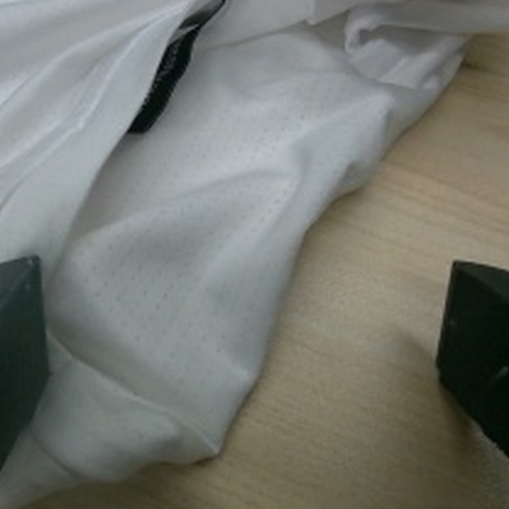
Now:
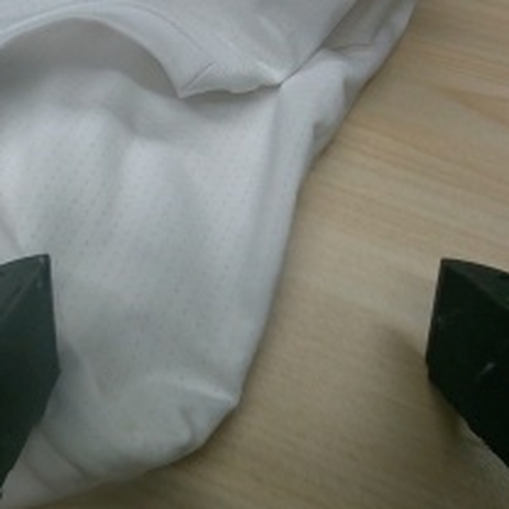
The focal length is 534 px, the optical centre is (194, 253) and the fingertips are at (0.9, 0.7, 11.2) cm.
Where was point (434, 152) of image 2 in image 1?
[482, 197]
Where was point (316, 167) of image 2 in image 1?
[348, 209]
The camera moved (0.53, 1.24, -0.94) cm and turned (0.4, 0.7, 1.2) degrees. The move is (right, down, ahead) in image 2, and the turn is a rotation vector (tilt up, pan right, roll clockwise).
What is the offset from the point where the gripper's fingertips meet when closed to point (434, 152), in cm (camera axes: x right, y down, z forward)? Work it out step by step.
Match in image 1: (482, 197)
Lens distortion: small
With the camera's turn undone = (482, 197) rotated by (-0.4, -0.7, -1.2) degrees = (472, 195)
Shift in y = 195 - 152 = 43 px
Pixels from centre = 195 - 253 = -58 px
Depth = (focal length × move down - pixels from centre × move ahead) / shift = (534 × 1.24 - (-58) × (-0.94)) / 43 = (662.16 - 54.52) / 43 = 607.64 / 43 = 14.1 cm
Right of the camera = (x - centre x) × depth / focal length = (434 - 194) × 14.1 / 534 = 6.3 cm
Down from the camera = (y - centre y) × depth / focal length = (152 - 253) × 14.1 / 534 = -2.7 cm
Offset = (right, down, depth) - fingertips = (6.3, -2.7, 14.1) - (0.9, 0.7, 11.2) = (5.4, -3.4, 2.9) cm
Between the fingers? no
